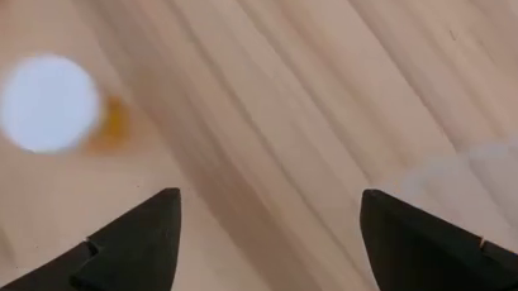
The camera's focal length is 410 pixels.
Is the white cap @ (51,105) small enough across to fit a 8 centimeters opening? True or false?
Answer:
true
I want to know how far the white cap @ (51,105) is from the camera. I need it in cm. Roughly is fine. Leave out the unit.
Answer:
19
